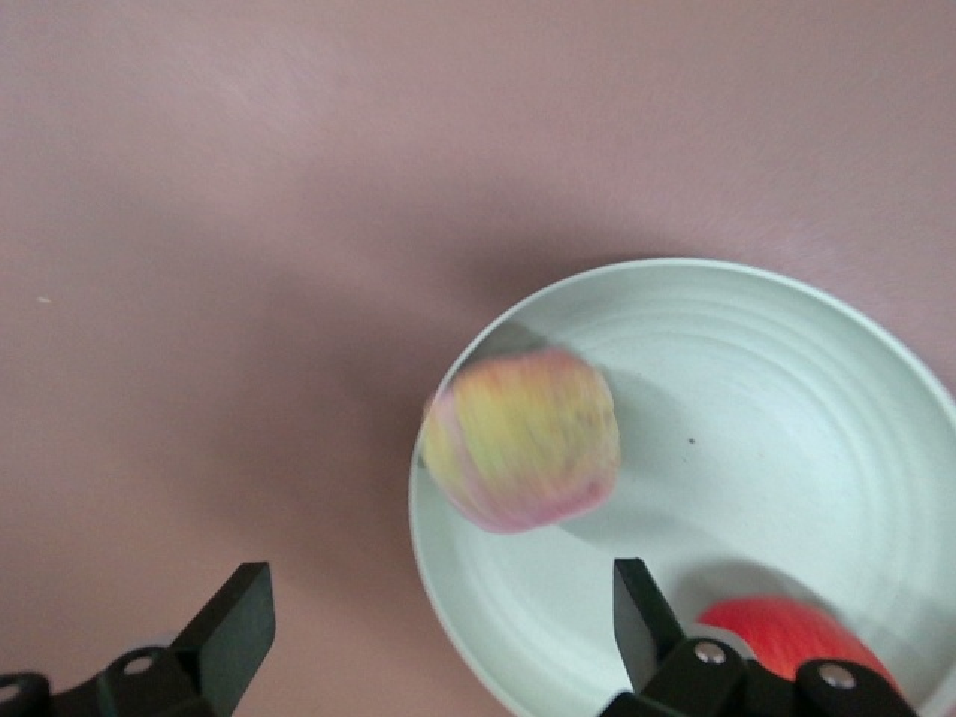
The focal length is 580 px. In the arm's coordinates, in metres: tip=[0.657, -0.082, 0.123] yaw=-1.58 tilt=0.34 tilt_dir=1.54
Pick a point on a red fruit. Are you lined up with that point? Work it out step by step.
Red fruit: pixel (777, 641)
Spot straight below the gripper: (504, 500)
Error right in the image ≈ 0.097 m
Error up in the image ≈ -0.043 m
Image right, in the arm's axes = (cos(yaw), sin(yaw)) = (cos(-1.58), sin(-1.58)) = (-0.009, -1.000)
Image up, in the arm's axes = (-sin(yaw), cos(yaw)) = (1.000, -0.009)
Move = error right × image right + error up × image up = 0.097 × (-0.009, -1.000) + (-0.043) × (1.000, -0.009) = (-0.044, -0.097) m
Target = tip + move = (0.657, -0.082) + (-0.044, -0.097) = (0.613, -0.179) m
Length of the move = √((-0.044)² + (-0.097)²) = 0.107 m
Lined up (within 0.02 m)? 0.107 ≥ 0.02, so no
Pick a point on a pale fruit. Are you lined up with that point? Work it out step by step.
Pale fruit: pixel (522, 439)
Spot straight below the gripper: (504, 500)
Error right in the image ≈ 0.008 m
Error up in the image ≈ 0.025 m
Image right, in the arm's axes = (cos(yaw), sin(yaw)) = (cos(-1.58), sin(-1.58)) = (-0.009, -1.000)
Image up, in the arm's axes = (-sin(yaw), cos(yaw)) = (1.000, -0.009)
Move = error right × image right + error up × image up = 0.008 × (-0.009, -1.000) + 0.025 × (1.000, -0.009) = (0.025, -0.008) m
Target = tip + move = (0.657, -0.082) + (0.025, -0.008) = (0.682, -0.090) m
Length of the move = √(0.025² + (-0.008)²) = 0.026 m
Lined up (within 0.02 m)? 0.026 ≥ 0.02, so no
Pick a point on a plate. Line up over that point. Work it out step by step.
Plate: pixel (777, 402)
Spot straight below the gripper: (504, 500)
Error right in the image ≈ 0.101 m
Error up in the image ≈ 0.033 m
Image right, in the arm's axes = (cos(yaw), sin(yaw)) = (cos(-1.58), sin(-1.58)) = (-0.009, -1.000)
Image up, in the arm's axes = (-sin(yaw), cos(yaw)) = (1.000, -0.009)
Move = error right × image right + error up × image up = 0.101 × (-0.009, -1.000) + 0.033 × (1.000, -0.009) = (0.032, -0.101) m
Target = tip + move = (0.657, -0.082) + (0.032, -0.101) = (0.689, -0.183) m
Length of the move = √(0.032² + (-0.101)²) = 0.106 m
Lined up to begin with (within 0.02 m)? 0.106 ≥ 0.02, so no
